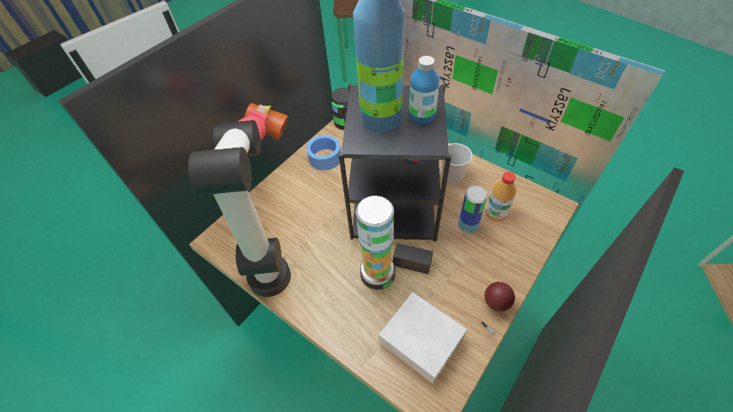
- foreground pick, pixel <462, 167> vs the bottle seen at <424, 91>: bottle seen at <424, 91>
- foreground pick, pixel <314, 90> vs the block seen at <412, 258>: block seen at <412, 258>
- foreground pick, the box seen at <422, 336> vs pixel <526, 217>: box seen at <422, 336>
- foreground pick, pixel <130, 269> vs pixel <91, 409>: pixel <91, 409>
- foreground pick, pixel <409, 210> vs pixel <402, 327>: pixel <402, 327>
